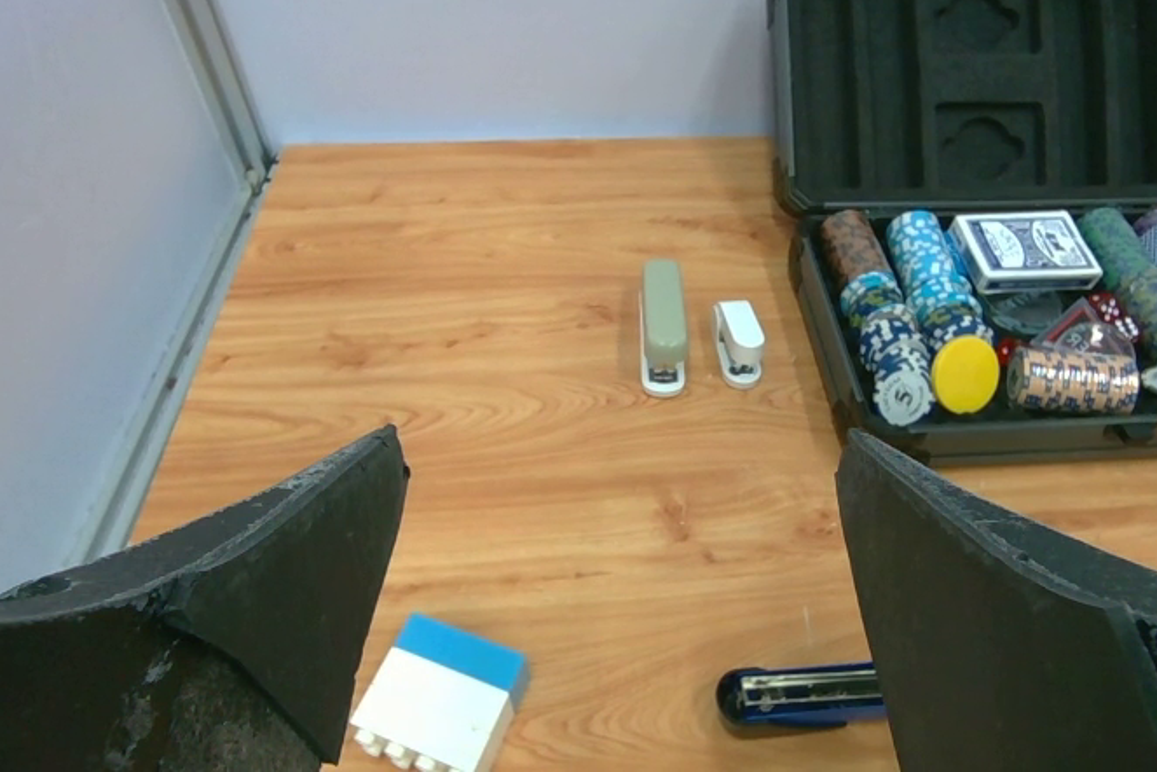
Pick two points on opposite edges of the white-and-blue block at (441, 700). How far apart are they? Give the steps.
True size ≈ 6.7 cm
Endpoints: (378, 673), (507, 730)
Apparent size = √((507 - 378)² + (730 - 673)²) = 141 px
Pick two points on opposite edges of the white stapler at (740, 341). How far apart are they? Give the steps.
True size ≈ 6.0 cm
Endpoints: (737, 301), (744, 388)
Apparent size = √((744 - 737)² + (388 - 301)²) = 87 px
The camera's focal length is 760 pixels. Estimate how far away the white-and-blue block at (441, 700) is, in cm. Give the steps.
Depth = focal length · true size / apparent size = 760 · 6.7 / 141 = 36.1 cm
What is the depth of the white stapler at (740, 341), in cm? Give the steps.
Depth = focal length · true size / apparent size = 760 · 6.0 / 87 = 52.4 cm
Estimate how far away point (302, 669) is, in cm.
10.1
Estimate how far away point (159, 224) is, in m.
0.585
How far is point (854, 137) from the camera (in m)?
0.594
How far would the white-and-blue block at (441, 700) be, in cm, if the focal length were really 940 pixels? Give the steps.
Depth = focal length · true size / apparent size = 940 · 6.7 / 141 = 44.7 cm
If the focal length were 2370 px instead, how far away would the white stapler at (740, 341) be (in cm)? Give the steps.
Depth = focal length · true size / apparent size = 2370 · 6.0 / 87 = 163.4 cm
